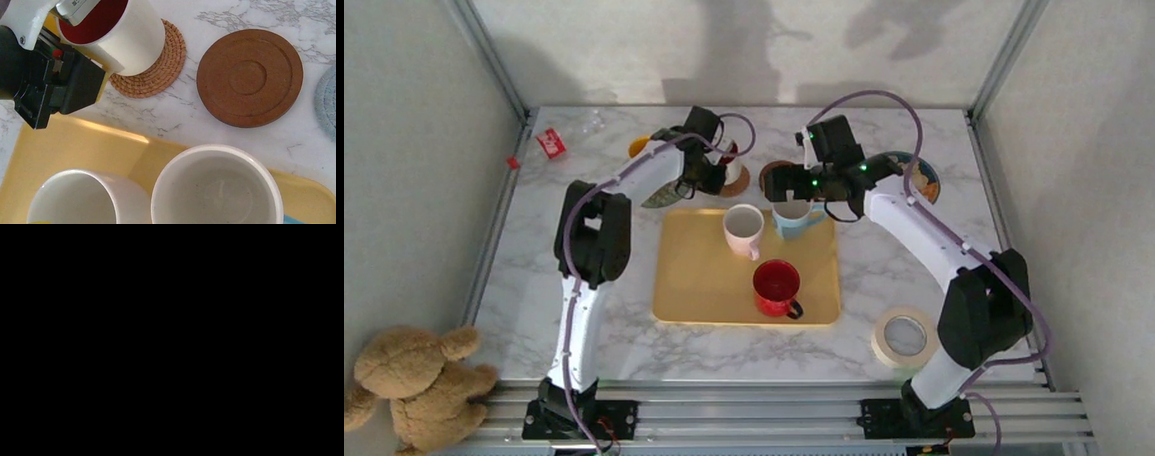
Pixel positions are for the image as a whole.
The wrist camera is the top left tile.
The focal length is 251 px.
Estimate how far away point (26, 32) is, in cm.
18.1
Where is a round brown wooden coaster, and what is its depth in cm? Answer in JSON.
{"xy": [249, 77], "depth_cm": 26.7}
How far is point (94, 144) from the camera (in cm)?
30.8
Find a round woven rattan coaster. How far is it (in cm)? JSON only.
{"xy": [165, 63], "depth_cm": 30.0}
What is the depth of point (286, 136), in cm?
25.3
